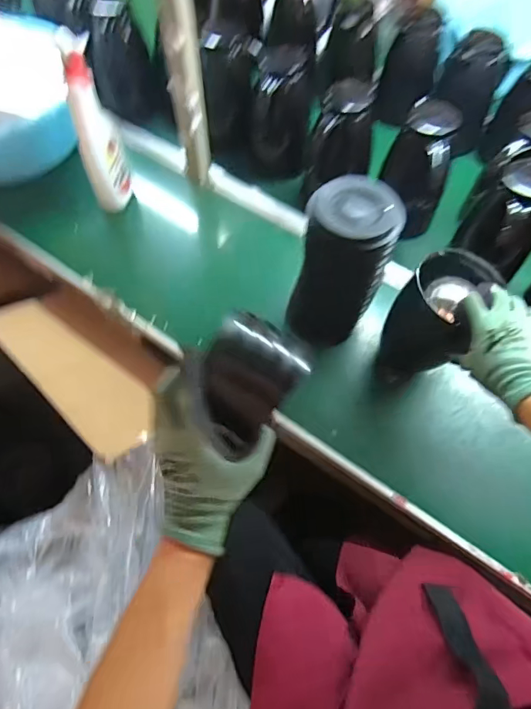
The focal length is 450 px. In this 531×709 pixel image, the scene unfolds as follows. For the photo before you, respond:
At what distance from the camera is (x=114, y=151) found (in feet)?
2.681

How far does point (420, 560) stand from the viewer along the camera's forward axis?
0.603 m

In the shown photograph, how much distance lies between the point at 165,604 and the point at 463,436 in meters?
0.515

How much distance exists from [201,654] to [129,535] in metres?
0.185

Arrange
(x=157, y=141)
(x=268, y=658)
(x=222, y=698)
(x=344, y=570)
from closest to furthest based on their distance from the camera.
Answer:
(x=268, y=658) → (x=222, y=698) → (x=344, y=570) → (x=157, y=141)

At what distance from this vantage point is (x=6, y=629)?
0.560m

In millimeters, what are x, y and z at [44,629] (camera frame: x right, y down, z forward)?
(-283, 353, 582)

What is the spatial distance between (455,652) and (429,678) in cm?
3.8

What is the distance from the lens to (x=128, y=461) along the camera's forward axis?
0.700 meters

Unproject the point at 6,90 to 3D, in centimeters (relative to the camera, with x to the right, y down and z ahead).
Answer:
(-57.7, -58.8, 99.7)

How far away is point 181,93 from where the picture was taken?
75.7 centimetres

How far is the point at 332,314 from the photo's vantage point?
754 millimetres

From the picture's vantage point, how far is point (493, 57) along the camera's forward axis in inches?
33.85

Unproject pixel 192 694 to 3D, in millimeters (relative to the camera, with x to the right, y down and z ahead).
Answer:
(-95, 442, 591)

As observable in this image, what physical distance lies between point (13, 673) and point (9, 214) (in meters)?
0.818

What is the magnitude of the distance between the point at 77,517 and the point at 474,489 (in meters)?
0.595

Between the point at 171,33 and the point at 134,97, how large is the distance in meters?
0.400

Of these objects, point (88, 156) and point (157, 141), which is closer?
point (88, 156)

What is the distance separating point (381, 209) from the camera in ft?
1.945

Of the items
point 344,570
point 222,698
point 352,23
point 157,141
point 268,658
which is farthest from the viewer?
point 157,141

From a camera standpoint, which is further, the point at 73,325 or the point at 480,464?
the point at 73,325

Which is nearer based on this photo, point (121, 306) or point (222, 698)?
point (222, 698)

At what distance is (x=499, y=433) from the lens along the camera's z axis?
684 millimetres
